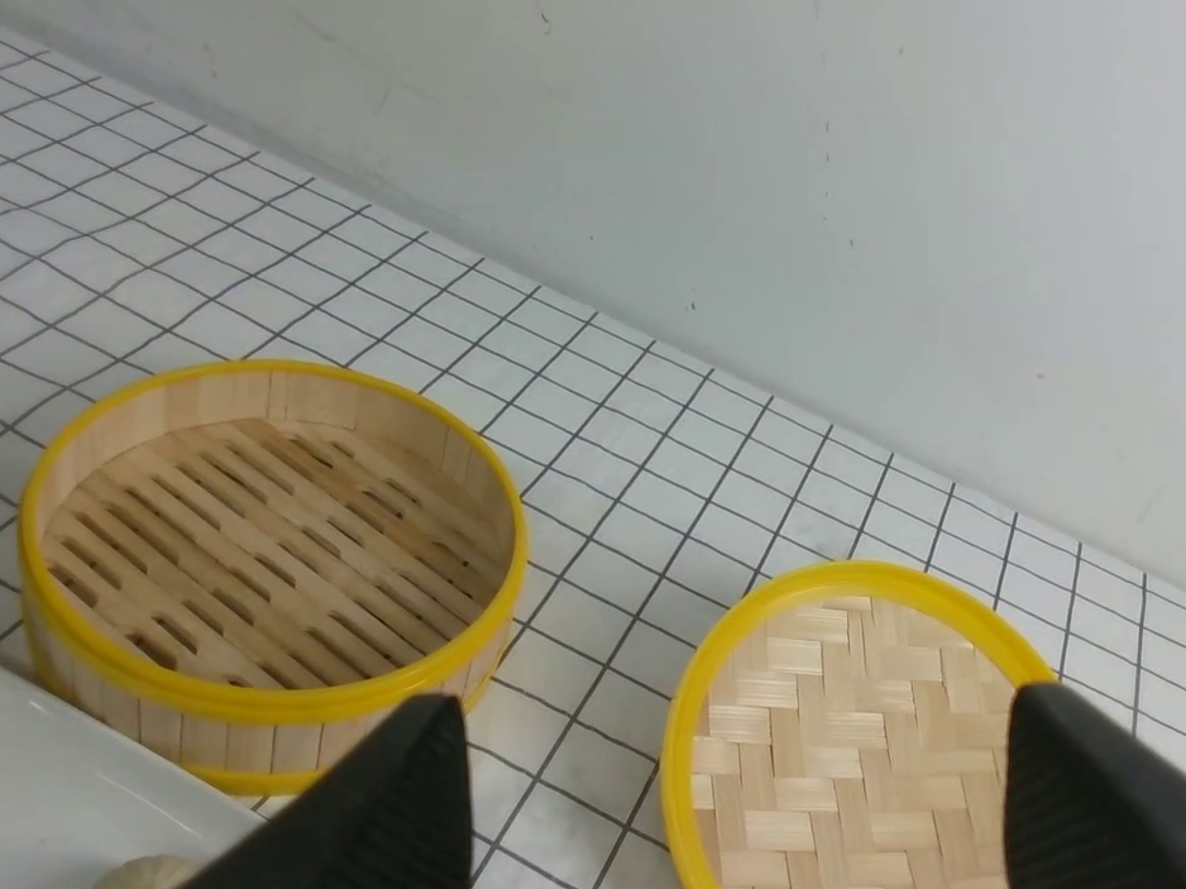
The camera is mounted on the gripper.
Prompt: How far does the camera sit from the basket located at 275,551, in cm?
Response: 56.9 centimetres

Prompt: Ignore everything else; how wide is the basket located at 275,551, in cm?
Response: 22.8 centimetres

